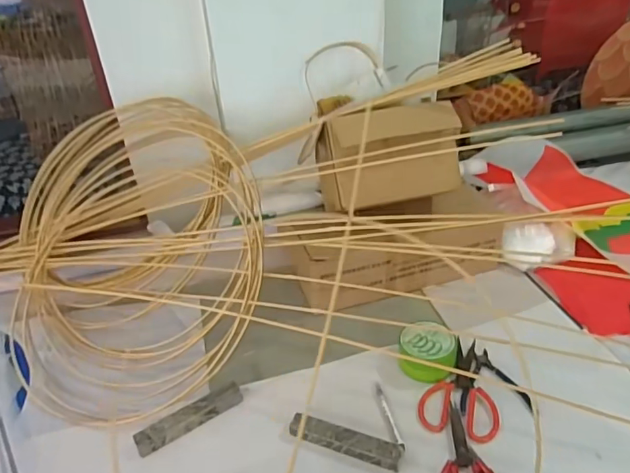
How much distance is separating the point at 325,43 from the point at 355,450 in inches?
33.94

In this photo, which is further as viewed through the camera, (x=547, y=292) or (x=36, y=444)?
(x=547, y=292)

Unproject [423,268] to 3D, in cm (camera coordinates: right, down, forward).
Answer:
(23.1, 6.8, 105.2)

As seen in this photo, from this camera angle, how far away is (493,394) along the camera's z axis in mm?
832

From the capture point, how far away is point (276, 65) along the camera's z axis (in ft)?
3.81

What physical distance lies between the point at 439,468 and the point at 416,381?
0.536 ft

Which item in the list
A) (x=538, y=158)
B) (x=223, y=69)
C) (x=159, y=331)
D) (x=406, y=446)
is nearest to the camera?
(x=406, y=446)

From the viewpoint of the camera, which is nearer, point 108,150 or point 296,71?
point 296,71

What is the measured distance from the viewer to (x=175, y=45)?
1.25 meters

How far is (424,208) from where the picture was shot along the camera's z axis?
3.663 feet

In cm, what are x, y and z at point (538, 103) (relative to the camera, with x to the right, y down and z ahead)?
(86.9, -51.6, 190.5)

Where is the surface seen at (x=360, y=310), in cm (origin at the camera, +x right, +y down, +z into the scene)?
(9.6, 15.5, 103.3)

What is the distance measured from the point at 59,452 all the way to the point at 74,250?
0.45 m

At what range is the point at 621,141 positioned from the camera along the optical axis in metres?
1.52

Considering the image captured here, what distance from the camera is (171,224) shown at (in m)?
1.24

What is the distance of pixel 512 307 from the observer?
106.0cm

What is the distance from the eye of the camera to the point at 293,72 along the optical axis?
1173 mm

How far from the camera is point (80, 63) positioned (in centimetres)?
169.8

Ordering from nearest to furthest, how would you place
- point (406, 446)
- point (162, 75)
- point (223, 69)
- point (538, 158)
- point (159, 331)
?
point (406, 446)
point (159, 331)
point (223, 69)
point (162, 75)
point (538, 158)

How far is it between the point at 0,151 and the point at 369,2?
1.55m

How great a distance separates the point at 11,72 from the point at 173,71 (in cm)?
82.8

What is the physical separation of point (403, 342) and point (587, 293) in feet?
1.43

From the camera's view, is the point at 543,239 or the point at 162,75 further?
the point at 162,75
